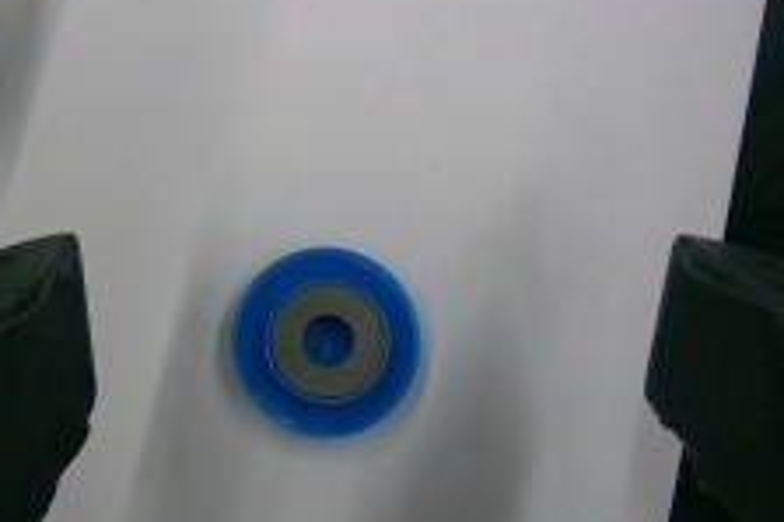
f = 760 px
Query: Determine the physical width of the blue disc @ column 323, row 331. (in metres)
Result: 0.029 m.
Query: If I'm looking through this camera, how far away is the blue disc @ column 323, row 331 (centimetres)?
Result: 12.1 cm.
